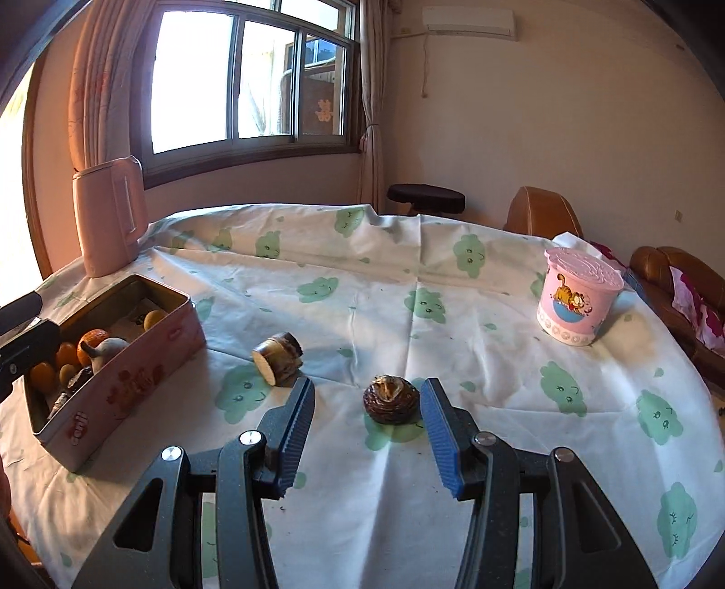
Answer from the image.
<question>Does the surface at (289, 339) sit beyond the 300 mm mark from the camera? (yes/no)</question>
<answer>no</answer>
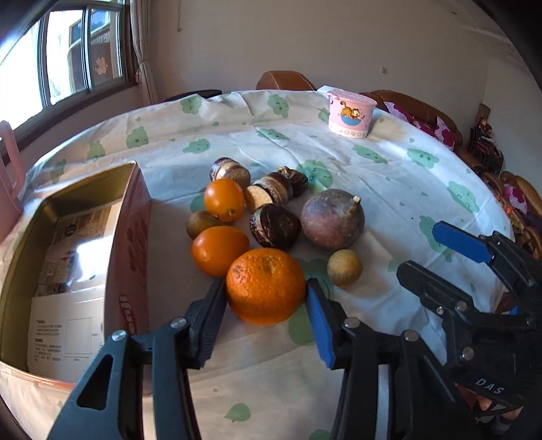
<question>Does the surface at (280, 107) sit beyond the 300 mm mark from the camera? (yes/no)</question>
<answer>yes</answer>
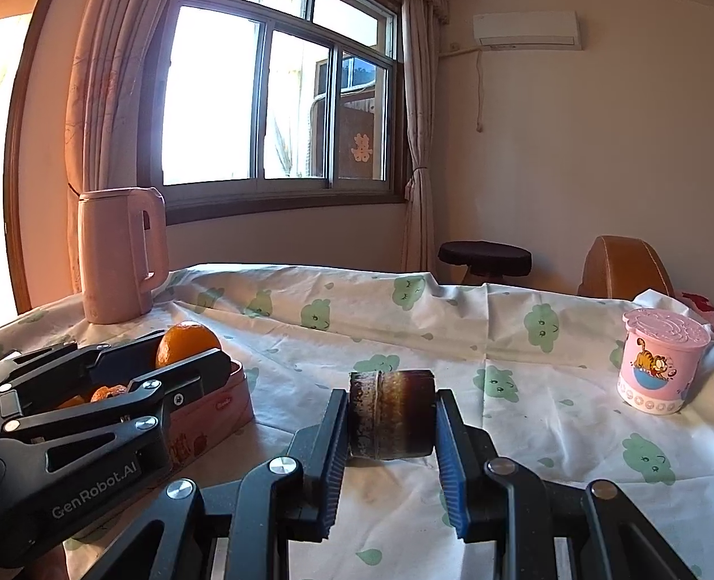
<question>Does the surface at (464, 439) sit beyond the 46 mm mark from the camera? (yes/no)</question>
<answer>yes</answer>
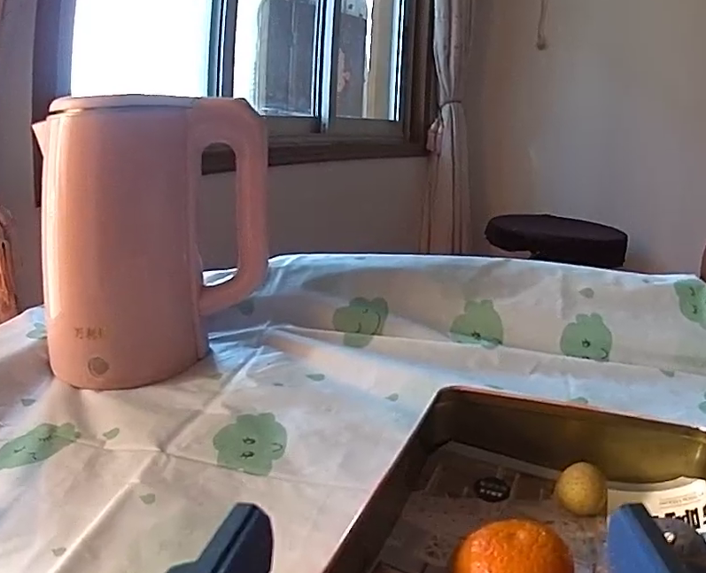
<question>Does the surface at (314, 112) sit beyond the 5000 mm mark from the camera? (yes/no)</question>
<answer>no</answer>
